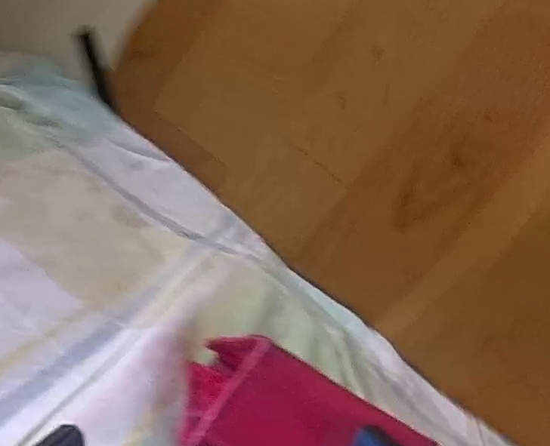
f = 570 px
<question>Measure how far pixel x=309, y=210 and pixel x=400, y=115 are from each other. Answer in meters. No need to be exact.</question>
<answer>0.11</answer>
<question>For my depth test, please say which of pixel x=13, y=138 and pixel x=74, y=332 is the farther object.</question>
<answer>pixel x=13, y=138</answer>
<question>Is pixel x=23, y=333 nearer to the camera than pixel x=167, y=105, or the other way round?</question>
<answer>pixel x=23, y=333</answer>
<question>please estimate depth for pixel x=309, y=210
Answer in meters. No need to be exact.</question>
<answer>0.46</answer>
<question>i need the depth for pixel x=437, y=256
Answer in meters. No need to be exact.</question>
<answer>0.45</answer>
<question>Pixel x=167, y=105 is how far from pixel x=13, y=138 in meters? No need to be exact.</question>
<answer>0.15</answer>
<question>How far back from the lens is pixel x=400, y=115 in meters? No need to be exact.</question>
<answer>0.43</answer>
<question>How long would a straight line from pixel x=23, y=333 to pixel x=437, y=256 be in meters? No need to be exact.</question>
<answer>0.34</answer>
